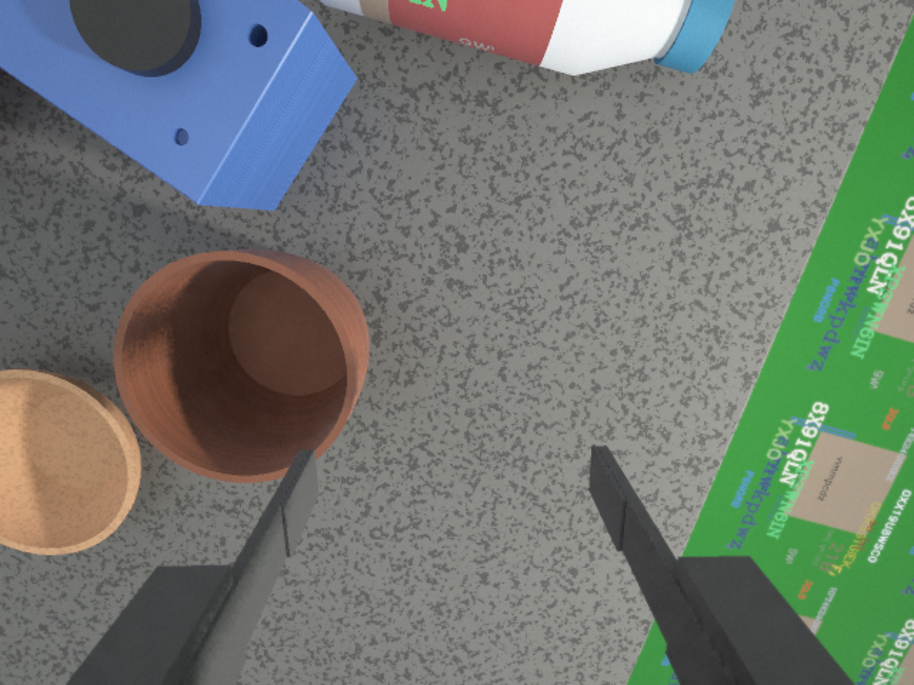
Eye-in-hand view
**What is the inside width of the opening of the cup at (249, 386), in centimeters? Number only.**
7.2

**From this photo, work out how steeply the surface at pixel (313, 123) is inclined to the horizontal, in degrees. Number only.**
90

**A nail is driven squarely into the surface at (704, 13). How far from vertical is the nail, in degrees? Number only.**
11

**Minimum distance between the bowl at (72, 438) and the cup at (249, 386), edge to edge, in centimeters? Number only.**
3.9

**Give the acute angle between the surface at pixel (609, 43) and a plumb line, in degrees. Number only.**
31

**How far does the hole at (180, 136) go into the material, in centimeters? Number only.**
0.3

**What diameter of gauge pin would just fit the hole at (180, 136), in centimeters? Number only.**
0.5

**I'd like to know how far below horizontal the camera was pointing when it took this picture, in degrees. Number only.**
77

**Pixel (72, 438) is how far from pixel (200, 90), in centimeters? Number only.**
18.2

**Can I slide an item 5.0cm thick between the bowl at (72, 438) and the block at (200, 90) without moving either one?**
yes

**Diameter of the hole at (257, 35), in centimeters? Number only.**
0.6

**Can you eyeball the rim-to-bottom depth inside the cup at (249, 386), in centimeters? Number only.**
6.3

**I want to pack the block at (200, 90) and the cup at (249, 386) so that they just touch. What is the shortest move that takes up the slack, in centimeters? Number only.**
1.4

